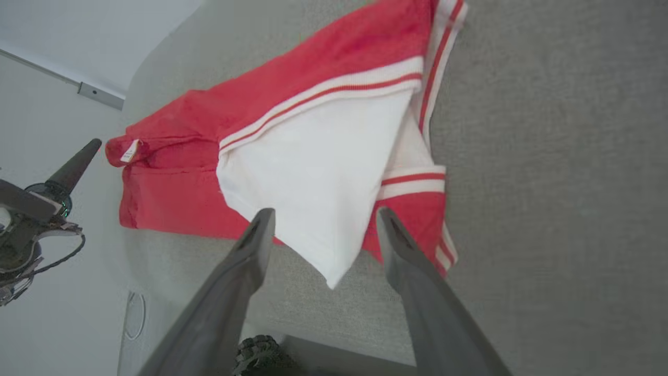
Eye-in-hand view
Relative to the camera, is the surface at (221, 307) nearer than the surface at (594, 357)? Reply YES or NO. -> YES
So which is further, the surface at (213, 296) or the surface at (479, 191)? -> the surface at (479, 191)
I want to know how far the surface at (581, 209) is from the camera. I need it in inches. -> approx. 4.5 in
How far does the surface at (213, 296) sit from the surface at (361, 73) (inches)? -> approx. 5.2 in
